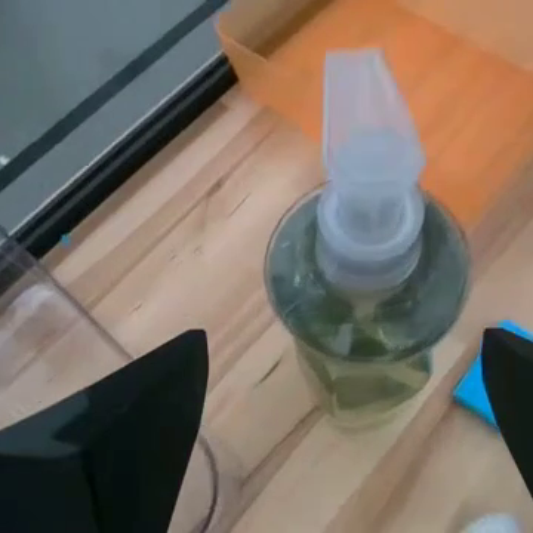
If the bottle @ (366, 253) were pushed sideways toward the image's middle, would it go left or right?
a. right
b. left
b
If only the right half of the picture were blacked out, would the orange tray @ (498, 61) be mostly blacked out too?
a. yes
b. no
a
